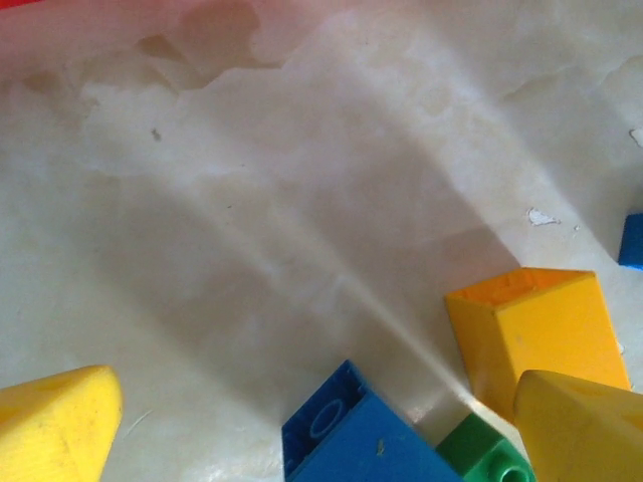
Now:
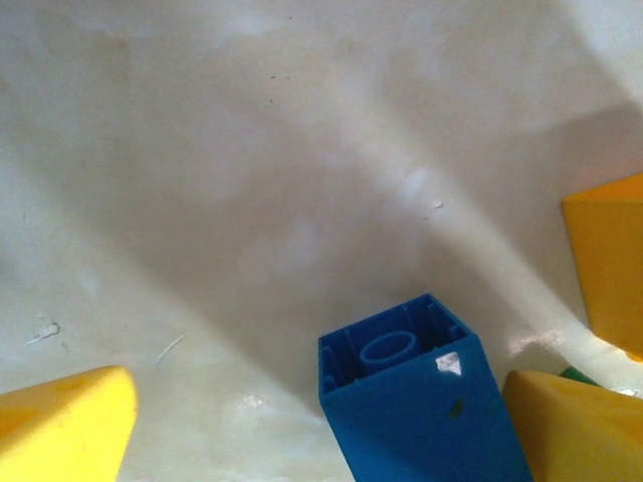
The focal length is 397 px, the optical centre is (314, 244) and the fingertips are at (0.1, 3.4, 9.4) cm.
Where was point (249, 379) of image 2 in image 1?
[205, 446]
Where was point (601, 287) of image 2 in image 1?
[475, 363]
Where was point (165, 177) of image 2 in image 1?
[140, 281]
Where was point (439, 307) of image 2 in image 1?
[353, 372]
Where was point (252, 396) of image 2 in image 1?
[207, 461]
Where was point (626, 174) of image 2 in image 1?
[488, 276]
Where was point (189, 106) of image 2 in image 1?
[163, 227]
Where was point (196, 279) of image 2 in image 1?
[162, 362]
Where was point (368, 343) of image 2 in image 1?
[314, 420]
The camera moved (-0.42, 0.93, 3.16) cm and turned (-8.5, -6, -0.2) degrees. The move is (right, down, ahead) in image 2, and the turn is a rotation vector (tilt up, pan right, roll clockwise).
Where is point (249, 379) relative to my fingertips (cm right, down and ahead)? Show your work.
In image 1: (205, 446)
Lens distortion: small
Corrected for the turn = (205, 446) rotated by (8.5, 6, 0.2) degrees = (253, 373)
Disparity in y = 373 - 379 = -6 px, too small to triangulate
Depth: about 10.5 cm
Right of the camera = (x - centre x) * depth / focal length = (249 - 314) * 10.5 / 397 = -1.7 cm
Down from the camera = (y - centre y) * depth / focal length = (379 - 244) * 10.5 / 397 = 3.6 cm
From the fingertips = (right, down, depth) - fingertips = (-1.7, 3.6, 10.5) - (0.1, 3.4, 9.4) = (-1.8, 0.2, 1.1) cm
Is that point where the fingertips would close? maybe
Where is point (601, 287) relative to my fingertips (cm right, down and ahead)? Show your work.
In image 1: (475, 363)
Lens distortion: small
Corrected for the turn = (475, 363) rotated by (8.5, 6, 0.2) degrees = (519, 306)
Disparity in x = 519 - 601 = -82 px
Pixels from centre = 519 - 314 = 205 px
Depth = (focal length * move right - pixels from centre * move ahead) / disparity = (397 * (-0.42) - 205 * 3.16) / (-82) = (-166.74 - 647.8) / (-82) = -814.54 / (-82) = 9.9 cm
Right of the camera = (x - centre x) * depth / focal length = (601 - 314) * 9.9 / 397 = 7.2 cm
Down from the camera = (y - centre y) * depth / focal length = (287 - 244) * 9.9 / 397 = 1.1 cm
From the fingertips = (right, down, depth) - fingertips = (7.2, 1.1, 9.9) - (0.1, 3.4, 9.4) = (7.1, -2.3, 0.5) cm
Is that point where the fingertips would close? no
